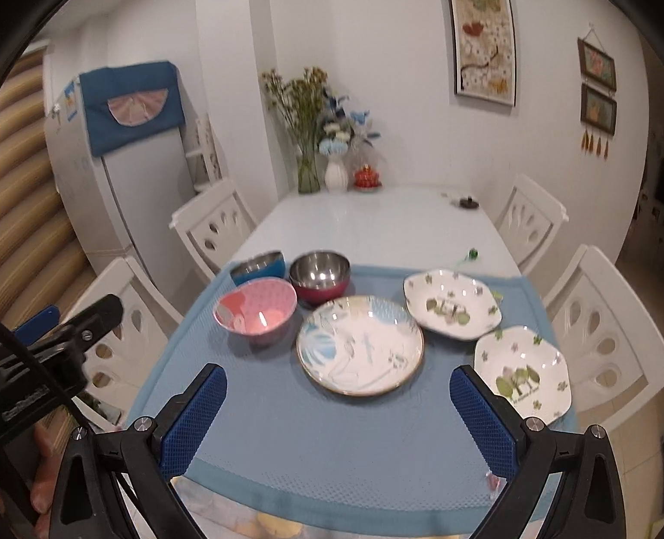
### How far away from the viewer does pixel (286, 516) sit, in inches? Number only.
7.8

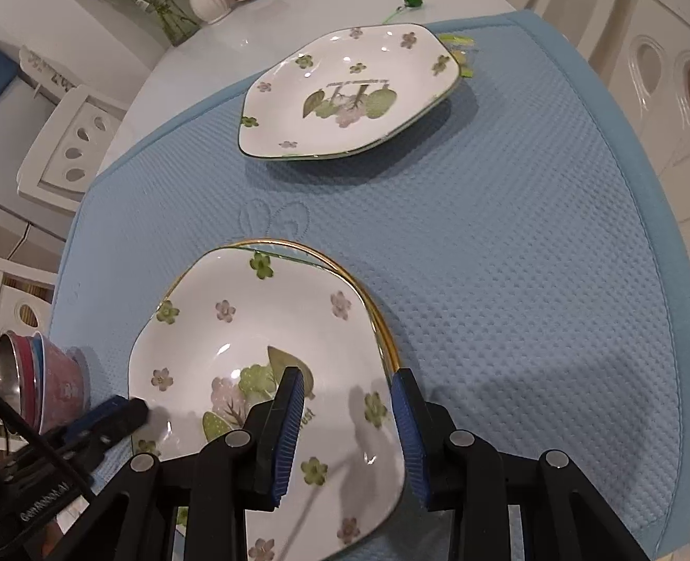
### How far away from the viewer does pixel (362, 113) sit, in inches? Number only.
9.2

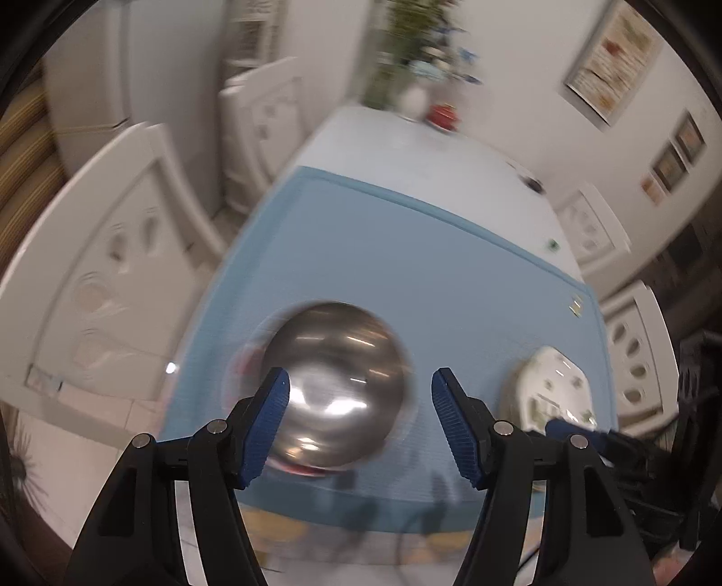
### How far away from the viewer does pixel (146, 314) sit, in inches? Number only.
11.5

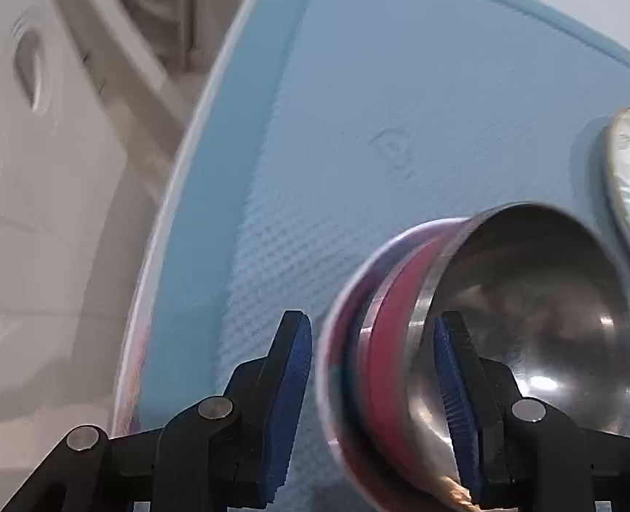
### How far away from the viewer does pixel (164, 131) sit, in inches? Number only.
15.8

